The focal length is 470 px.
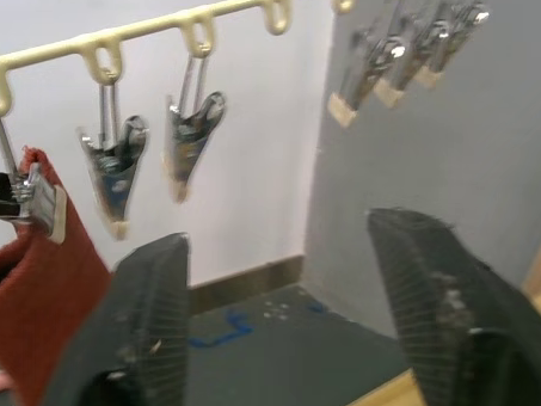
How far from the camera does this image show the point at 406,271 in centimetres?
8.3

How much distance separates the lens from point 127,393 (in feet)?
0.212

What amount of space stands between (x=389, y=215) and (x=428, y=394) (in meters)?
0.036

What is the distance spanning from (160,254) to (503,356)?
0.059m

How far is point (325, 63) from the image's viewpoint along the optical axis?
41.21 inches

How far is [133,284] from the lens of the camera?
0.079m

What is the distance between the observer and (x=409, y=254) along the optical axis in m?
0.083

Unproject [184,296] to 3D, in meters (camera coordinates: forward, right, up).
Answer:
(0.090, -0.017, -0.018)

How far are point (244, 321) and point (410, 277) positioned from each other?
3.746 ft

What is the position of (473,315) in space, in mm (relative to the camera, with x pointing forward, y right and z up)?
(69, 30, -16)

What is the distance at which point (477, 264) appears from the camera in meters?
0.078

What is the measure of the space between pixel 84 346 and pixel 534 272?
1.607 feet

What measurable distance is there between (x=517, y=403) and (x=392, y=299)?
2.9 cm

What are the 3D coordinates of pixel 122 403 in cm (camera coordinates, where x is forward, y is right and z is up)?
(6.5, -2.1, -2.8)

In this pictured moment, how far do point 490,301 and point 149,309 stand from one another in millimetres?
52

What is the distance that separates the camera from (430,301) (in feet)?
0.242

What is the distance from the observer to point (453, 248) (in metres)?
0.082

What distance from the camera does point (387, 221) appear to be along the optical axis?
96mm
